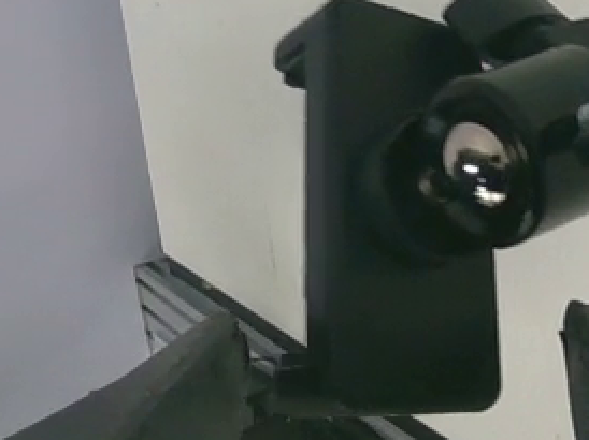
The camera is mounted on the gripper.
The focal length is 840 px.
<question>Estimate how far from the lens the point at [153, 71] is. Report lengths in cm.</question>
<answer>~69.5 centimetres</answer>
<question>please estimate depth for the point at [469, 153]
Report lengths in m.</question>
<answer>~0.123 metres</answer>
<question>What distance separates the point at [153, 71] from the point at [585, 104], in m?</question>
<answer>~0.607 metres</answer>
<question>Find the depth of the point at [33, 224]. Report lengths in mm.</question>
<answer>~806 millimetres</answer>
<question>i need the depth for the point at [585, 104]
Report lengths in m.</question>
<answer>~0.117 metres</answer>
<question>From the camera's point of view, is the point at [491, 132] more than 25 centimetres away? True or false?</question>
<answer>false</answer>
